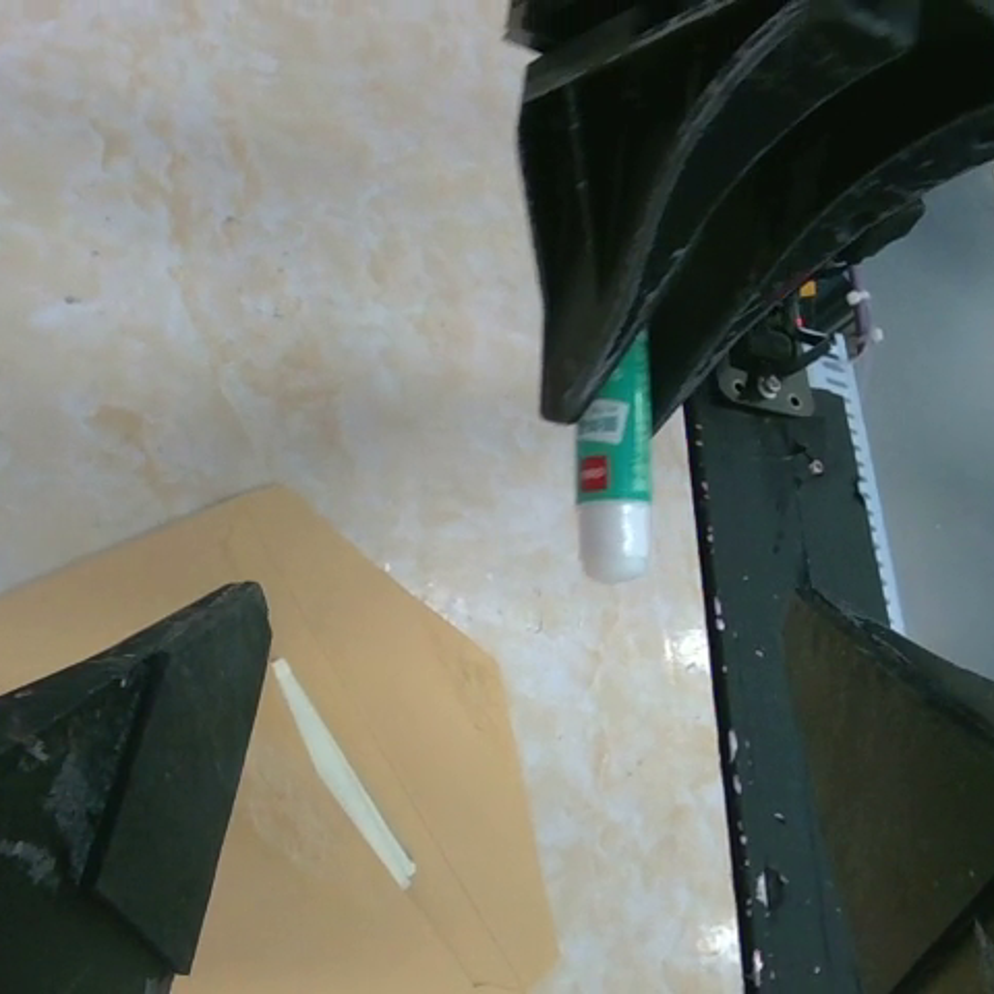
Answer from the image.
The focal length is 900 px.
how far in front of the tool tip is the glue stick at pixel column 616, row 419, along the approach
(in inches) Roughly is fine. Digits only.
3
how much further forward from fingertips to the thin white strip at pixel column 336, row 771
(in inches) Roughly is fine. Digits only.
2
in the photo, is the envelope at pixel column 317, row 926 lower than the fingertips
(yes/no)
yes
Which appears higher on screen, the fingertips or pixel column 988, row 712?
the fingertips
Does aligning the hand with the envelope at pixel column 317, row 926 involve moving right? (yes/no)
no
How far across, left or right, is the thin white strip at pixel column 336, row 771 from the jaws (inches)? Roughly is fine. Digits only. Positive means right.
-3
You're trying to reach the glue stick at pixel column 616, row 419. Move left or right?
right
